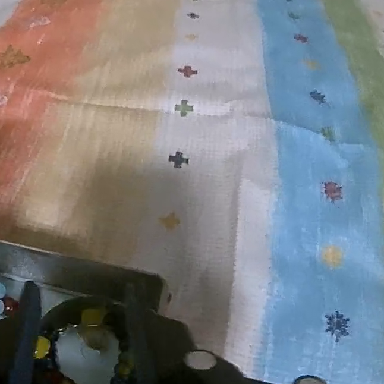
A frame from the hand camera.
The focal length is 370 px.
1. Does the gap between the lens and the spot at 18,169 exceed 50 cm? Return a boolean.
False
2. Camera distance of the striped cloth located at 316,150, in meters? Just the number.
0.320
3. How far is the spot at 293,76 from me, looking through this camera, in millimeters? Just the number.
377
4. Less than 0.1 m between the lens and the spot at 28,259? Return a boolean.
False
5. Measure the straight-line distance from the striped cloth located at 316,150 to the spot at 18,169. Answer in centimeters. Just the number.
25.9
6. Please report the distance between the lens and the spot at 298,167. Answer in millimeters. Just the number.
307
